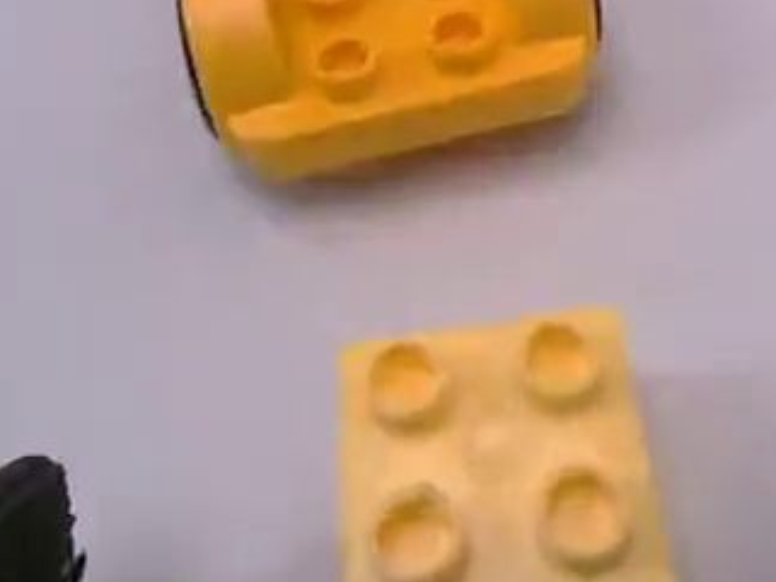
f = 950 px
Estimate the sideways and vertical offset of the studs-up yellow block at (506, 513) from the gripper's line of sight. Translate 0.2 centimetres to the right and 0.2 centimetres down.
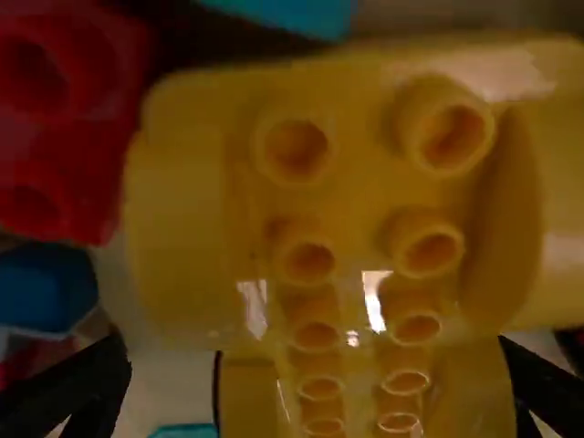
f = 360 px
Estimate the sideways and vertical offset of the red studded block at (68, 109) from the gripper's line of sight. Translate 2.8 centimetres to the left and 6.6 centimetres up.
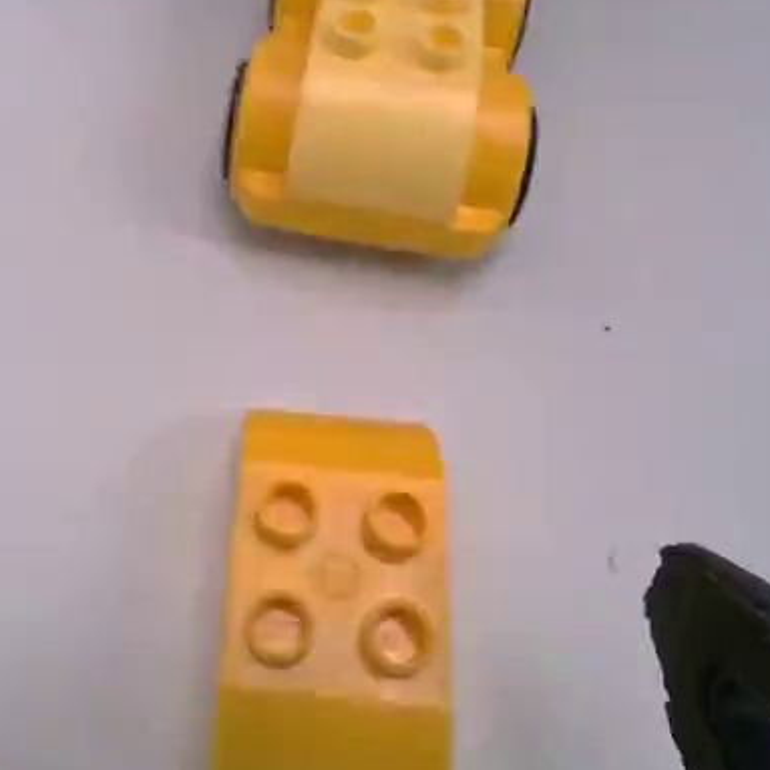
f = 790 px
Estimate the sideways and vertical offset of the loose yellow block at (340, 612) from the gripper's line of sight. Translate 1.0 centimetres to the right and 1.5 centimetres down.
